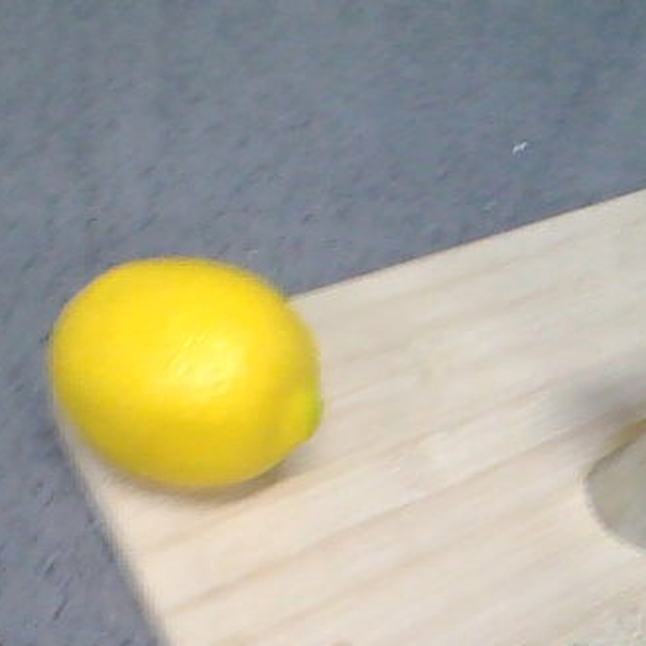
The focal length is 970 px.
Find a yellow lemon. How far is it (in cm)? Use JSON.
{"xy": [182, 359], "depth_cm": 26.7}
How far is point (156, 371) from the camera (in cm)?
26.8
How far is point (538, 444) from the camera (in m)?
0.346
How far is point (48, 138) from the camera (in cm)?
44.0
